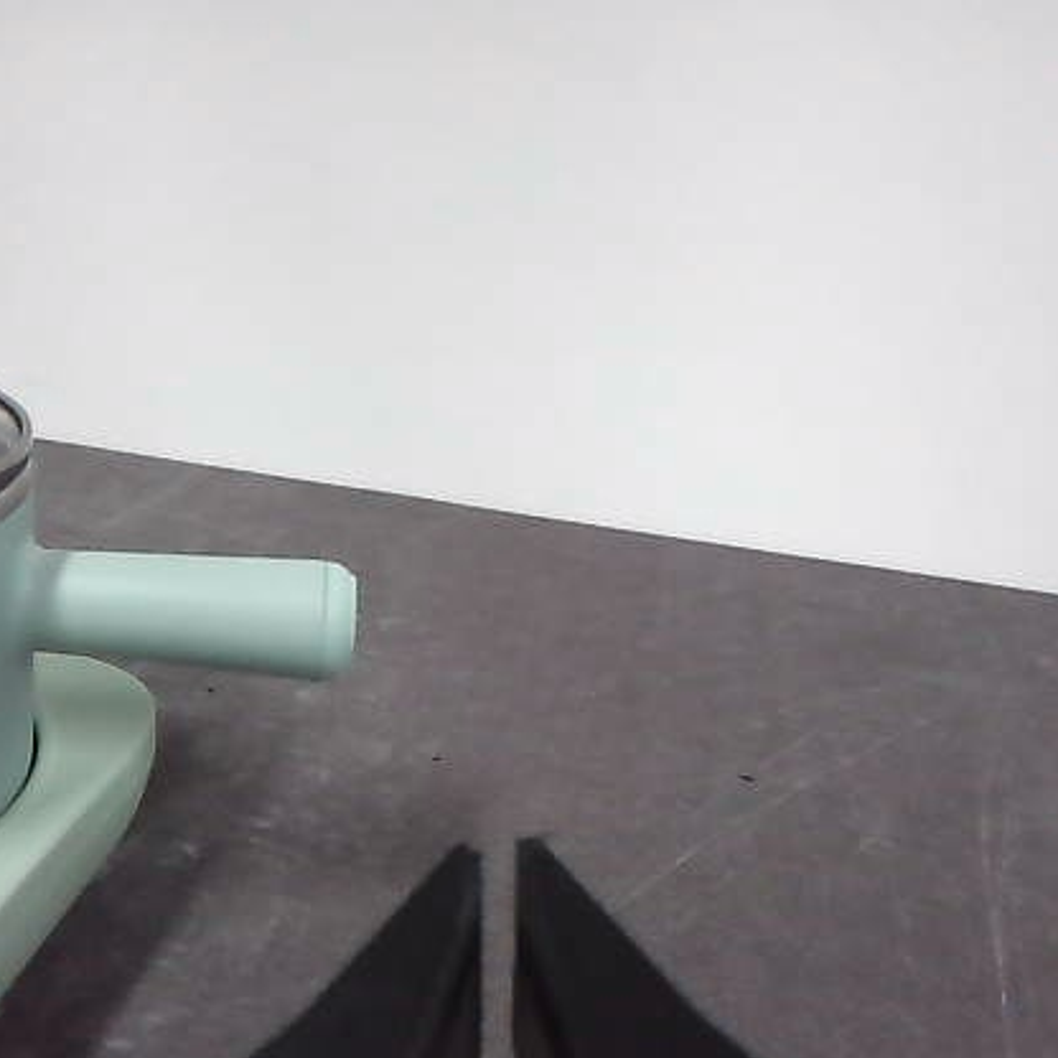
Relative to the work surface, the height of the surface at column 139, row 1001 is 0 millimeters.
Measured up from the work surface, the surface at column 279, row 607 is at 117 millimeters.
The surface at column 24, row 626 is 108 millimeters above the work surface.
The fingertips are 165 millimeters off the work surface.
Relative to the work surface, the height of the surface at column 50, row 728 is 59 millimeters.
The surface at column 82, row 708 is 59 millimeters above the work surface.
